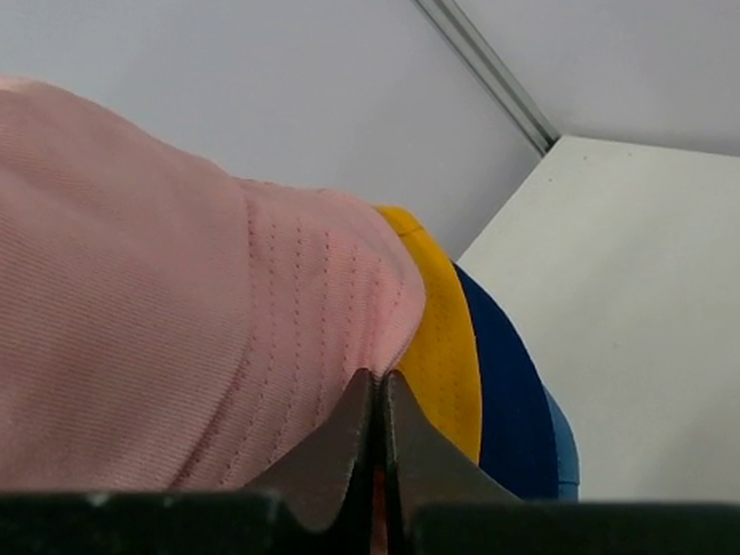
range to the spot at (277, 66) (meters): 0.75
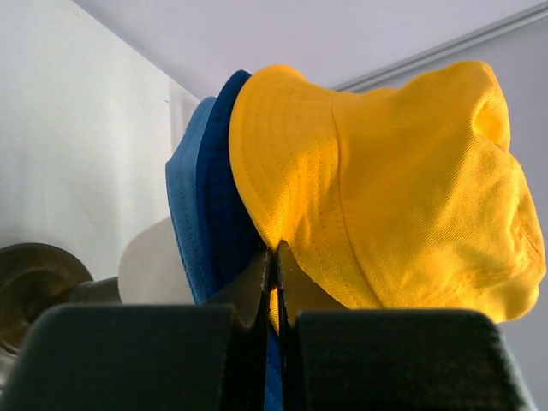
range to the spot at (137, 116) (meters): 0.63
